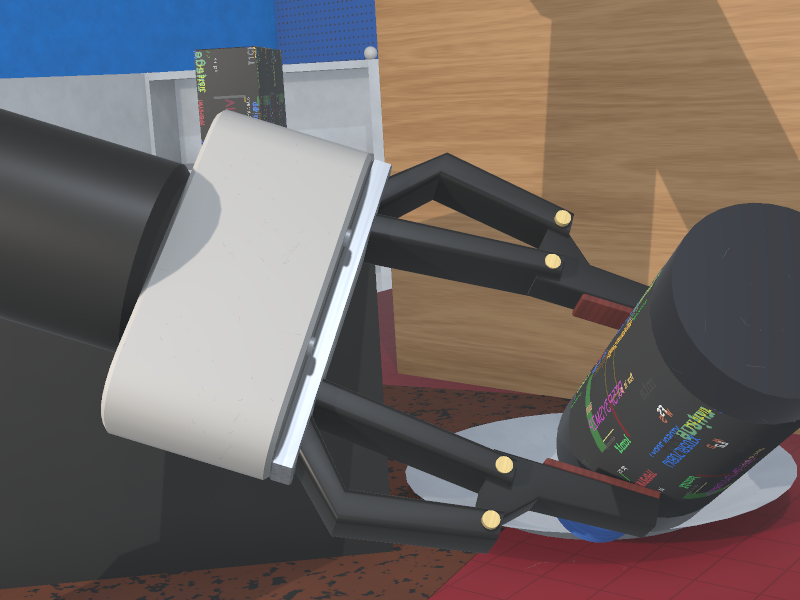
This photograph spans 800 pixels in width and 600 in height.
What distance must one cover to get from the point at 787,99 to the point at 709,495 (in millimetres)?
638

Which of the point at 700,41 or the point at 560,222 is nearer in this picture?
the point at 560,222

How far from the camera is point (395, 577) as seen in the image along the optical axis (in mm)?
716

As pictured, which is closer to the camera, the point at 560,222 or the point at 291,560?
the point at 560,222

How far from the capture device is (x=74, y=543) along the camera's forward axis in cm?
73.4

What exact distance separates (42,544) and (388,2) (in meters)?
0.615

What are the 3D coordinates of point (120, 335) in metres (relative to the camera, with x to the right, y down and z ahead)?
(-0.073, 0.009, 0.323)

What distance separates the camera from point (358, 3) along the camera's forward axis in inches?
177.37

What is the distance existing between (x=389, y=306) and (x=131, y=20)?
323.0 cm

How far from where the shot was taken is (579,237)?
41.03 inches

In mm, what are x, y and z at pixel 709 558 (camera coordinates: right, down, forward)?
(179, 149, 718)

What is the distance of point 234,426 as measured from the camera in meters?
0.307

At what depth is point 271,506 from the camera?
743mm

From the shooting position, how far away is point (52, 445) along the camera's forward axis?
2.370 feet

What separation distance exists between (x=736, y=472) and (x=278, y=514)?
468 millimetres

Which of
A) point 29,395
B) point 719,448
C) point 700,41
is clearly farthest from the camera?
point 700,41

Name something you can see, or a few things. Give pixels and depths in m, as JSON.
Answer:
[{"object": "bottle", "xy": [697, 368], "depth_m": 0.271}]

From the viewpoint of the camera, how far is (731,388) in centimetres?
26.8
